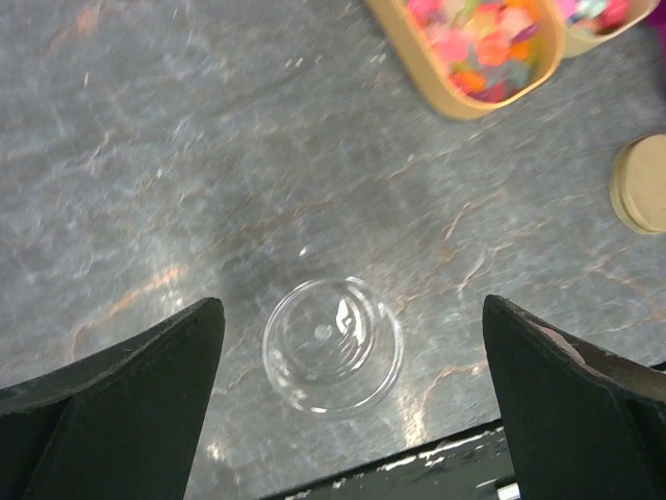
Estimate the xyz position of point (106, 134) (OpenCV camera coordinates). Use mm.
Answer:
(-143, -73, 292)

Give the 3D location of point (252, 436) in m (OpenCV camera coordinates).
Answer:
(-0.055, 0.128, 0.310)

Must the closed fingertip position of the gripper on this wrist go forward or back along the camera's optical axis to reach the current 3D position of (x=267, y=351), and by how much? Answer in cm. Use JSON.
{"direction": "forward", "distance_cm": 16.1}

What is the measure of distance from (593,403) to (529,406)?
31mm

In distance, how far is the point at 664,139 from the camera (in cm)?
35.9

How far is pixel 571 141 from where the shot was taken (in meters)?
0.35

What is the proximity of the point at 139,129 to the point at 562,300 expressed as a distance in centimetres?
33.7

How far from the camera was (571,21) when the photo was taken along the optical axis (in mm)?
330

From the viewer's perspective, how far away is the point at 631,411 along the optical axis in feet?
0.22

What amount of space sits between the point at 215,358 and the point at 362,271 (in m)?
0.19

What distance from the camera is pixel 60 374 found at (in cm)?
9.0

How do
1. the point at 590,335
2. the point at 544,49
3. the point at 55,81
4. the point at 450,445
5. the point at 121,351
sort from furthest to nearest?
the point at 590,335, the point at 450,445, the point at 544,49, the point at 55,81, the point at 121,351

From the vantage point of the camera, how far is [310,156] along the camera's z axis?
0.32 m

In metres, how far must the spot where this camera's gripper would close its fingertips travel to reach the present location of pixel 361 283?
0.17

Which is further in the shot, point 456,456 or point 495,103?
point 456,456

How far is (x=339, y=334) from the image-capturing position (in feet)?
1.05

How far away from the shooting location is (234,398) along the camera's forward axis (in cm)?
30.8

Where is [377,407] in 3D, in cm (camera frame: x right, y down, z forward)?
(3.3, 11.5, 32.6)

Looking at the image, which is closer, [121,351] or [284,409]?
[121,351]

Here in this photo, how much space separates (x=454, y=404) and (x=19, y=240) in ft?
1.03

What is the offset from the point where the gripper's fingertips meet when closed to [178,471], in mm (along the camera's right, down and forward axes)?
(-44, 36, -36)

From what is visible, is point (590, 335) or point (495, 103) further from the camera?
point (590, 335)

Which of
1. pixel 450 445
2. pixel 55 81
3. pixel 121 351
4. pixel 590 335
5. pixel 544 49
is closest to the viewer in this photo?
pixel 121 351

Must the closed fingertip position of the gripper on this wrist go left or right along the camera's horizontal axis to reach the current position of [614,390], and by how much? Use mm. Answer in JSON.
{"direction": "right", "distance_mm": 41}

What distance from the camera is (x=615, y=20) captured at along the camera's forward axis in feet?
1.09

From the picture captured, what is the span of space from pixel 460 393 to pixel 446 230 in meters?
0.12

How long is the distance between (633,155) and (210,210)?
0.33 metres
